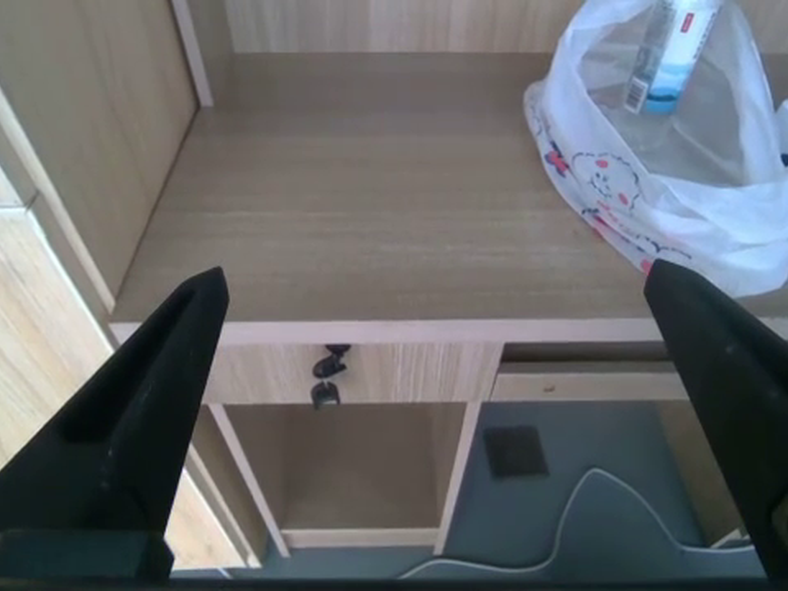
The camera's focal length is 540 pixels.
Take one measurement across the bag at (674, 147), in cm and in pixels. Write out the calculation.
Real span: about 20.3 cm
Edge pixels: (559, 192), (772, 109)
Span in pixels = sqrt((772 - 559)^2 + (192 - 109)^2) = 229 px
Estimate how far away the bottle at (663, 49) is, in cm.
51.0
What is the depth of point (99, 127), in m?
0.41
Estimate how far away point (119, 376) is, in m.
0.10
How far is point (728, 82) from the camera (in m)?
0.54
